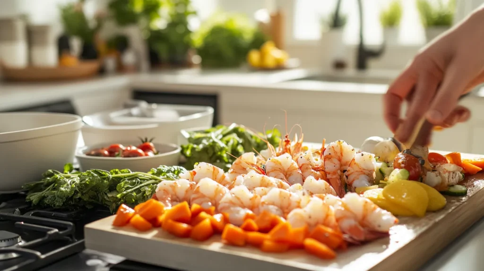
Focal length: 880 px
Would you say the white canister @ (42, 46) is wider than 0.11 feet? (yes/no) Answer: Yes
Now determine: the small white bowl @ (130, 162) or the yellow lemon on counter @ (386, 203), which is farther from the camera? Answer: The small white bowl
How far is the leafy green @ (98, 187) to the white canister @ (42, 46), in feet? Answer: 5 feet
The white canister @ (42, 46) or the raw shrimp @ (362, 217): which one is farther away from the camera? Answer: The white canister
